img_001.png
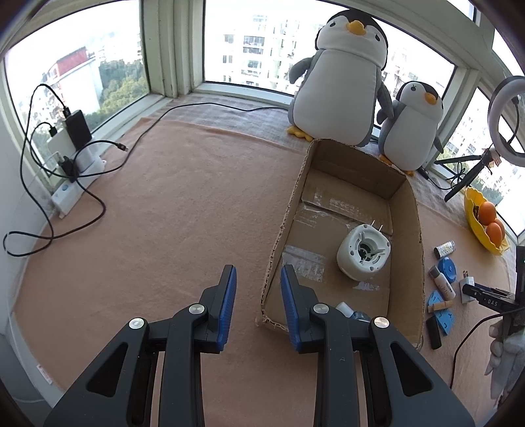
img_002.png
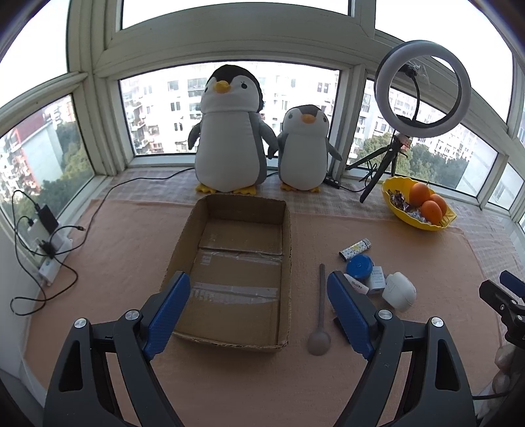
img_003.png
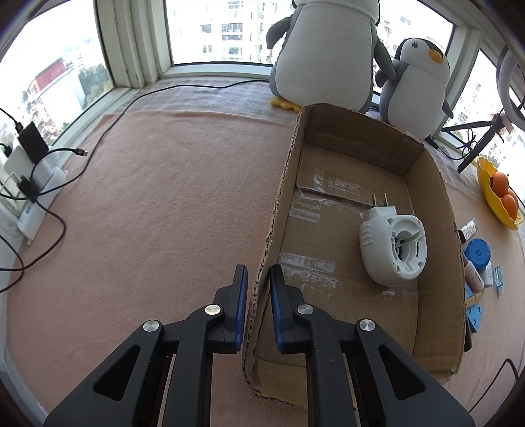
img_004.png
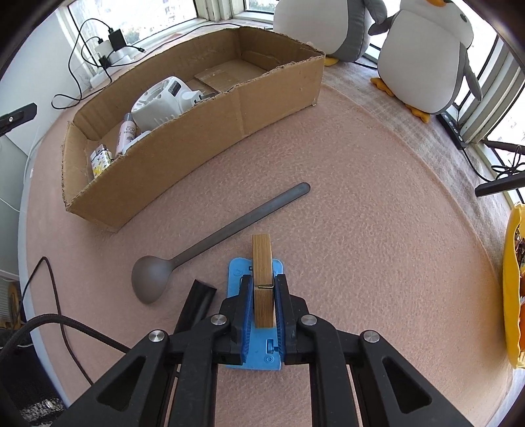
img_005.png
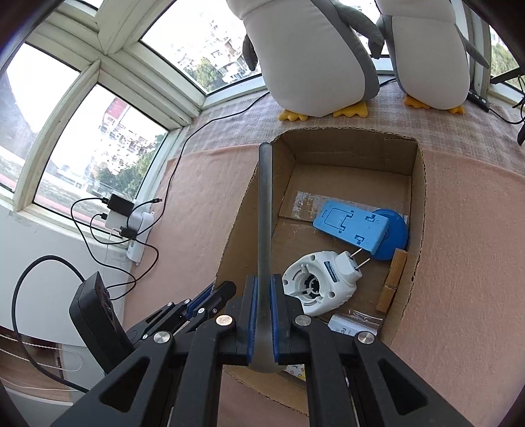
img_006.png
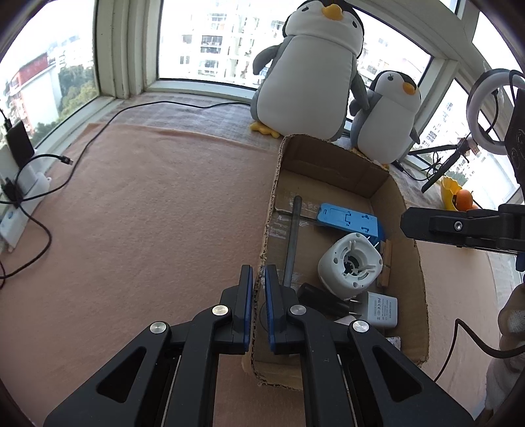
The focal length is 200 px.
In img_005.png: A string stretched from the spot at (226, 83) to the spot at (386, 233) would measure 513 millimeters.
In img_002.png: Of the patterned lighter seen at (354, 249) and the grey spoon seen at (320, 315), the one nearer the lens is the grey spoon.
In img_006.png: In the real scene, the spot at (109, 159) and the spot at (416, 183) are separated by 645 millimeters, point to point.
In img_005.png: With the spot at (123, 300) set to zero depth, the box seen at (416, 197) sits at -275 millimeters.
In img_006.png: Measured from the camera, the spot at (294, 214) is 232 millimeters away.
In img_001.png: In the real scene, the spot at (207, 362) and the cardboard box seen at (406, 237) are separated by 283 millimeters, point to point.
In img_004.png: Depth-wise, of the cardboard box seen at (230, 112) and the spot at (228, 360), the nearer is the spot at (228, 360).
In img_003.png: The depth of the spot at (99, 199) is 192 millimeters.
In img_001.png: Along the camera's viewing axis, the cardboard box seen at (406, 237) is 221 millimeters out.
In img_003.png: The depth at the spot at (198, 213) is 188 millimeters.
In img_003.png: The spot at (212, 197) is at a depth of 199 millimeters.
